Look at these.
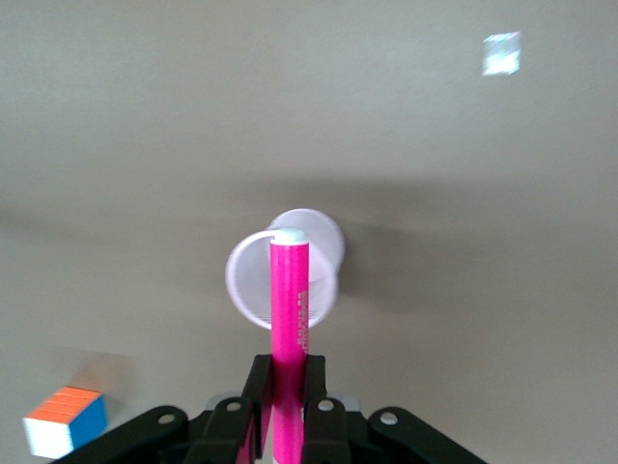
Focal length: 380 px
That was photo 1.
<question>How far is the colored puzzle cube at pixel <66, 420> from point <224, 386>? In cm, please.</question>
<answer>Straight line: 20.8 centimeters.</answer>
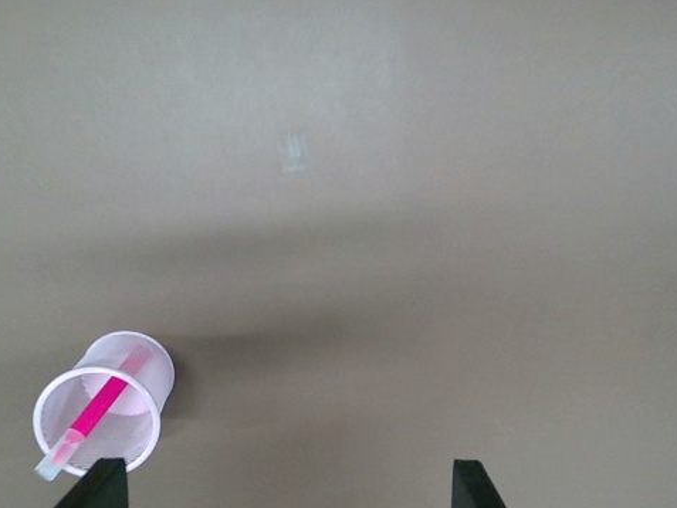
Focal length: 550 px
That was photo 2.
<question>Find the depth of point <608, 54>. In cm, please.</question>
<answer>Depth: 49.2 centimeters.</answer>
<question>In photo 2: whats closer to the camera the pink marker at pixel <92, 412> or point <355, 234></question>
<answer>The nearer one is the pink marker at pixel <92, 412>.</answer>
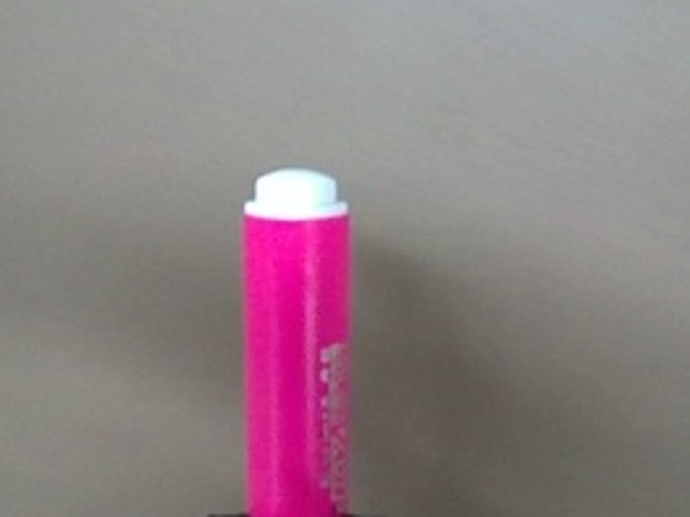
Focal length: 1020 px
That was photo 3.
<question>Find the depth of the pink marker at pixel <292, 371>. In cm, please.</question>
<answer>The pink marker at pixel <292, 371> sits about 14.4 centimeters away.</answer>
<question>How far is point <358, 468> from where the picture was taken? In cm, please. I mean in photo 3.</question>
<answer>About 25.9 centimeters.</answer>
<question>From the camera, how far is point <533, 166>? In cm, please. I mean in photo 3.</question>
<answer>Around 24.3 centimeters.</answer>
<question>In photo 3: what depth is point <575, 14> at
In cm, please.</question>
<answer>23.6 centimeters, roughly.</answer>
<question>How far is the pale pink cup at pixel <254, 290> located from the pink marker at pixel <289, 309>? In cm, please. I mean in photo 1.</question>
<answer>I get 20.0 centimeters.</answer>
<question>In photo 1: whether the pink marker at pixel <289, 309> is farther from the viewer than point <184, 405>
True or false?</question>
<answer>false</answer>
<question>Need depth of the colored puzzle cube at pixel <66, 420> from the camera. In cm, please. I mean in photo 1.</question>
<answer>I'd estimate 47.2 centimeters.</answer>
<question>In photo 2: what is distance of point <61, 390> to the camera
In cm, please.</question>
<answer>Somewhere near 41.3 centimeters.</answer>
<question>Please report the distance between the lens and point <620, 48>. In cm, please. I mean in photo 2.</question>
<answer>Maybe 49.3 centimeters.</answer>
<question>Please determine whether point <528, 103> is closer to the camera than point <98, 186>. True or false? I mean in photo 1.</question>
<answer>true</answer>
